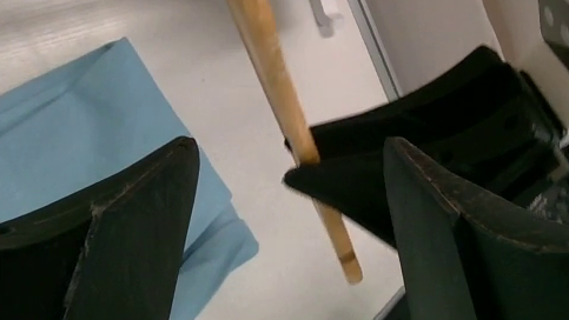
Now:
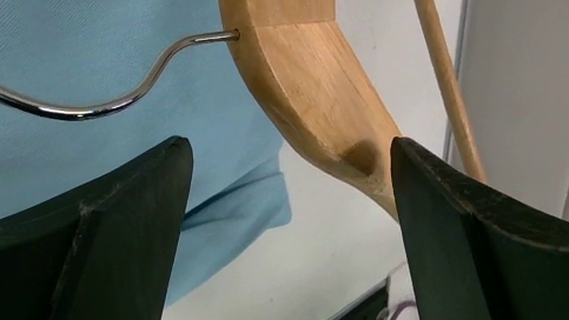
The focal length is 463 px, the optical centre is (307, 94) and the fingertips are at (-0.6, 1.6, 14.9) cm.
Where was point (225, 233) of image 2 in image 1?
[200, 275]
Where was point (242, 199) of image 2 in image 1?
[207, 247]
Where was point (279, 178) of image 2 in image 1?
[237, 222]
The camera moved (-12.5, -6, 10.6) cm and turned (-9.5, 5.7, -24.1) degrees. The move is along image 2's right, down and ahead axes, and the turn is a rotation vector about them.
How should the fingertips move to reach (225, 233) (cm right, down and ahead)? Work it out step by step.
Match in image 1: (200, 275)
Lens distortion: small
With the camera's turn undone = (200, 275) rotated by (9.5, -5.7, 24.1) degrees = (108, 130)
Parallax in x = 108 − 225 = -117 px
Pixels from centre = 108 − 307 = -199 px
Depth = (focal length × move right − pixels from centre × move ahead) ÷ parallax = (463 × (-12.5) − (-199) × 10.6) ÷ (-117) = (-5787.5 − (-2109.4)) ÷ (-117) = -3678.1 ÷ (-117) = 31.4 cm
Right of the camera = (x − centre x) × depth ÷ focal length = (225 − 307) × 31.4 ÷ 463 = -5.6 cm
Down from the camera = (y − centre y) × depth ÷ focal length = (233 − 94) × 31.4 ÷ 463 = 9.4 cm
From the fingertips = (right, down, depth) − fingertips = (-5.6, 9.4, 31.4) − (-0.6, 1.6, 14.9) = (-5.0, 7.8, 16.5) cm
Between the fingers? no
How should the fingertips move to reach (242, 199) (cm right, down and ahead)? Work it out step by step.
Match in image 1: (207, 247)
Lens distortion: small
With the camera's turn undone = (207, 247) rotated by (9.5, -5.7, 24.1) degrees = (124, 108)
Parallax in x = 124 − 242 = -118 px
Pixels from centre = 124 − 307 = -183 px
Depth = (focal length × move right − pixels from centre × move ahead) ÷ parallax = (463 × (-12.5) − (-183) × 10.6) ÷ (-118) = (-5787.5 − (-1939.8)) ÷ (-118) = -3847.7 ÷ (-118) = 32.6 cm
Right of the camera = (x − centre x) × depth ÷ focal length = (242 − 307) × 32.6 ÷ 463 = -4.6 cm
Down from the camera = (y − centre y) × depth ÷ focal length = (199 − 94) × 32.6 ÷ 463 = 7.4 cm
From the fingertips = (right, down, depth) − fingertips = (-4.6, 7.4, 32.6) − (-0.6, 1.6, 14.9) = (-4.0, 5.8, 17.7) cm
Between the fingers? no
